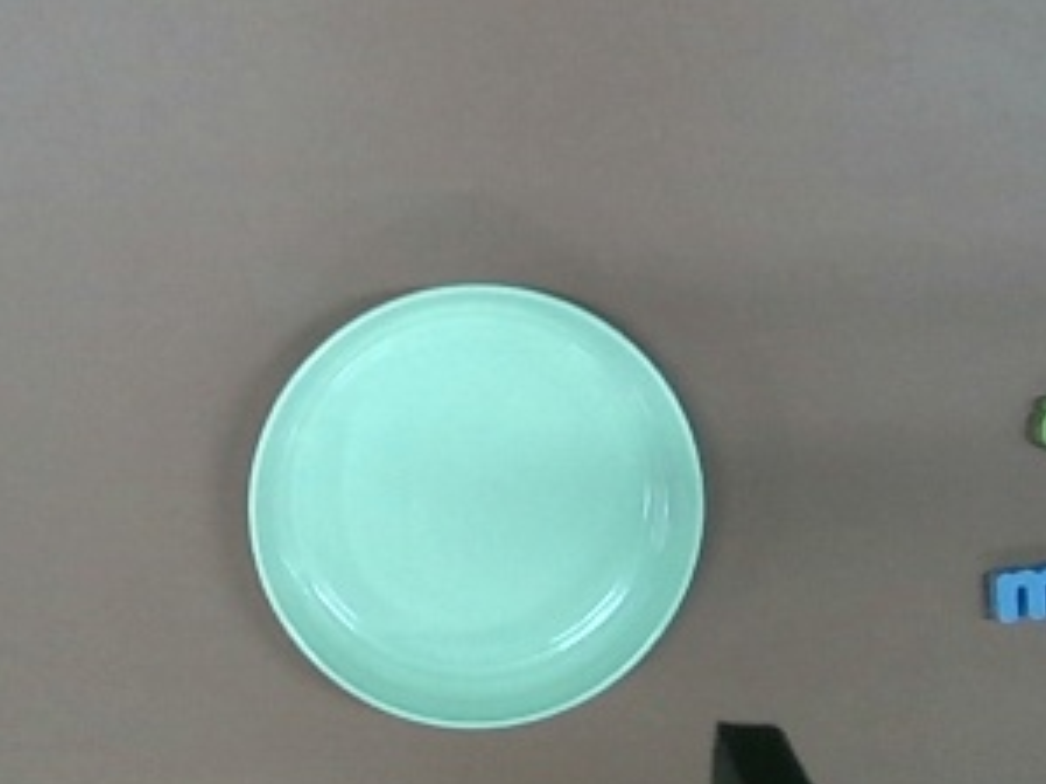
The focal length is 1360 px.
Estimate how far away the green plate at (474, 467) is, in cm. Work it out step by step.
Physical span ≈ 19.9 cm
Opposite edges: (250, 507), (701, 507)
Apparent span = 701 − 250 = 451 px
Depth = focal length × physical span / apparent span = 1360 × 19.9 / 451 = 60.0 cm
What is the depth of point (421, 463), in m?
0.615
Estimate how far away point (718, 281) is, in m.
0.614
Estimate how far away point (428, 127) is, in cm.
60.5
